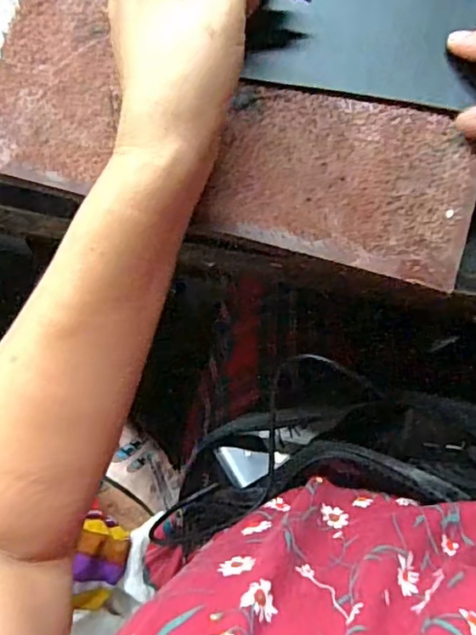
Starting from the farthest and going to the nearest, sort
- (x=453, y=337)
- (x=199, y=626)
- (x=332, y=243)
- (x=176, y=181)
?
(x=453, y=337) > (x=332, y=243) > (x=176, y=181) > (x=199, y=626)

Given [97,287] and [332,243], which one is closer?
[97,287]

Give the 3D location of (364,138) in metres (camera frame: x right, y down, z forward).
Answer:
(0.067, -0.096, 0.308)

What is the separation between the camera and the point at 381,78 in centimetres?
31.1

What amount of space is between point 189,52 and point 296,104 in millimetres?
88

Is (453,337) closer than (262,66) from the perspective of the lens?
No

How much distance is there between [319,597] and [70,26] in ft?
1.059

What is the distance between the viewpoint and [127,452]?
0.540 m

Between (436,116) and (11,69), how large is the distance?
9.19 inches

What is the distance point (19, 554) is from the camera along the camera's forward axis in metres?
0.269

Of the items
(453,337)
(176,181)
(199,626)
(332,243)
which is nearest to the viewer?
(199,626)

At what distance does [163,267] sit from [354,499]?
7.20 inches

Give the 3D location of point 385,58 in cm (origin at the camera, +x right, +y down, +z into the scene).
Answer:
(7.9, -14.0, 31.1)

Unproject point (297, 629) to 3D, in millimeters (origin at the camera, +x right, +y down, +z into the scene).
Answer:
(24, 126, 233)

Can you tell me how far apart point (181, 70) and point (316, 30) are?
0.114 meters

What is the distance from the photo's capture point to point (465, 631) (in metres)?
0.223

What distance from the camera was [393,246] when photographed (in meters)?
0.300

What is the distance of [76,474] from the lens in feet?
0.930

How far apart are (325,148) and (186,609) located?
233 mm

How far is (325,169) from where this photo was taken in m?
0.307

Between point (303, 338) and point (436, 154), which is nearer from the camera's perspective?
point (436, 154)

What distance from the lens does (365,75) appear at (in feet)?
1.023

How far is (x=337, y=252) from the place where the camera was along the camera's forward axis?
0.302m
